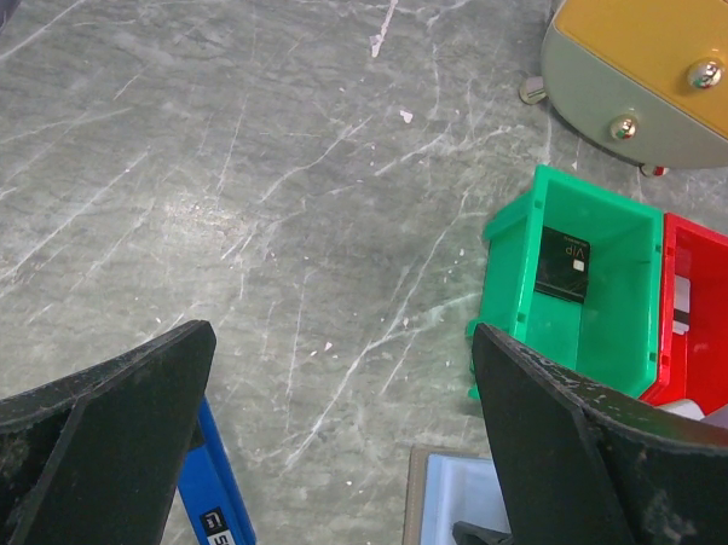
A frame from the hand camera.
From the camera's viewpoint, is the spot at <618, 45> closer in than the spot at <685, 386>?
A: No B: Yes
B
From the camera's viewpoint, is the spot at <15, 463> closer in than the spot at <219, 260>?
A: No B: Yes
B
How far away from the viewer does the spot at <263, 222> sit?
A: 38cm B: 71cm
A
How far would I have to move to get from the spot at <685, 386> to the spot at <15, 463> in a straight line?
A: 110cm B: 52cm
B
How far does the camera sit from the spot at <588, 209>?
A: 10cm B: 19cm C: 39cm
C
